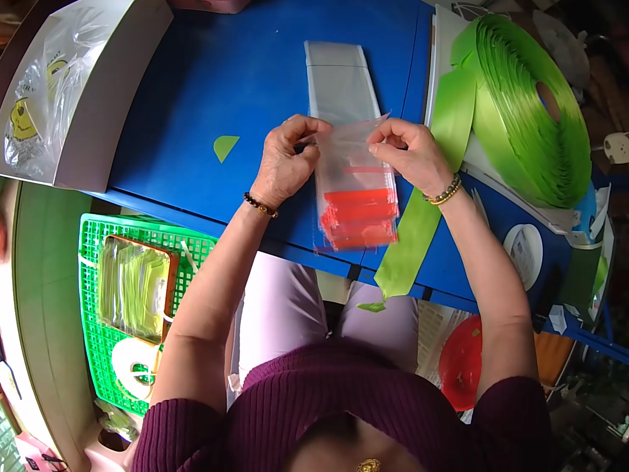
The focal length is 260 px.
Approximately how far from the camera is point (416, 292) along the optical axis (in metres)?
0.375

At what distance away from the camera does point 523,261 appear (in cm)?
38.8

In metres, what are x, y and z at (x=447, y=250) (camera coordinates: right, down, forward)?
(0.213, 0.021, 0.376)

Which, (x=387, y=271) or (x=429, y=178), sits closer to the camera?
(x=429, y=178)

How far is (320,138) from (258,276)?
0.262 meters

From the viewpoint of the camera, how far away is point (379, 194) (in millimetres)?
346

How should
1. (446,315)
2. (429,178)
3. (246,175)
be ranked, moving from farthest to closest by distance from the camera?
(446,315)
(246,175)
(429,178)

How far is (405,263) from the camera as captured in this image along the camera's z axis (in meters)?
0.370

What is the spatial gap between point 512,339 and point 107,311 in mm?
771

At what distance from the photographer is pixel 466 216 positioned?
0.258m

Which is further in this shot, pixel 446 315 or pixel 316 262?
pixel 446 315

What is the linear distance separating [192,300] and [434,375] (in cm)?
74.1

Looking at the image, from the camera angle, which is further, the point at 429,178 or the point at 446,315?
the point at 446,315

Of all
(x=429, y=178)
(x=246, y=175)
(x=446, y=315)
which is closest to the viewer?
(x=429, y=178)

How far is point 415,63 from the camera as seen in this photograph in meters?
0.350

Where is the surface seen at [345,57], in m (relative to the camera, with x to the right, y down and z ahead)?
(0.054, -0.274, 0.330)

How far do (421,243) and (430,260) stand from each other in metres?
0.032

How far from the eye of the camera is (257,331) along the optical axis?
0.452m

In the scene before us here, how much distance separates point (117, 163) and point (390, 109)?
16.90 inches

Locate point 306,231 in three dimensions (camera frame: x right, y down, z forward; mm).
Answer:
(-11, -7, 351)

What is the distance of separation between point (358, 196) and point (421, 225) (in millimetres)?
110

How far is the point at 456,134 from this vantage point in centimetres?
31.1

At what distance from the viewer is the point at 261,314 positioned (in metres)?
0.449
